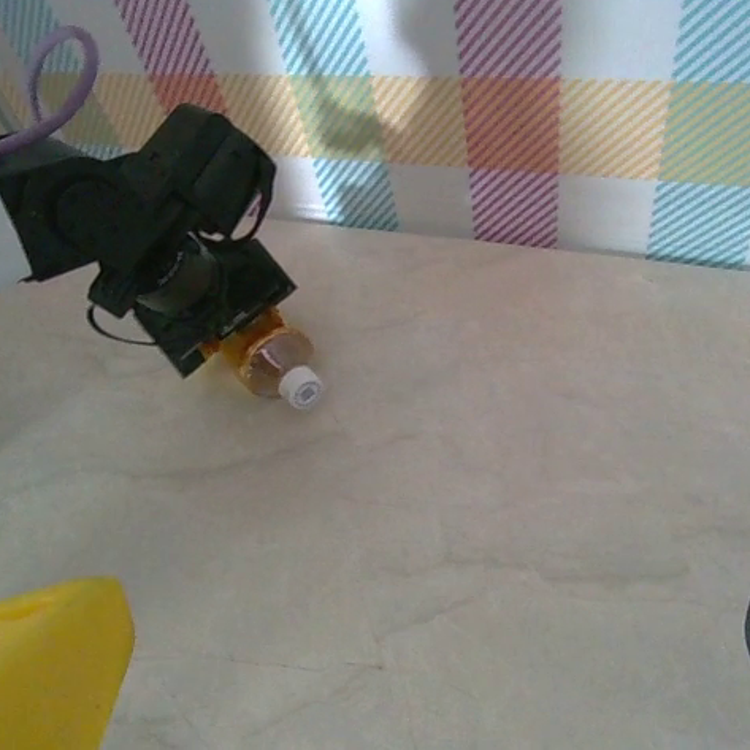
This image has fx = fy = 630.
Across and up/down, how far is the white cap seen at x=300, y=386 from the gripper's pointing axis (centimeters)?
left by 10.2 / down by 15.1

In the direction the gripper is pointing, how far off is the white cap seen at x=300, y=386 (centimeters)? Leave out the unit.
36.0

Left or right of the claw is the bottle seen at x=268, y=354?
left

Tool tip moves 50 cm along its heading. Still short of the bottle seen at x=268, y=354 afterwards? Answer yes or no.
No.

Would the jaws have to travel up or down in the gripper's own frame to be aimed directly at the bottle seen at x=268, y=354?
down

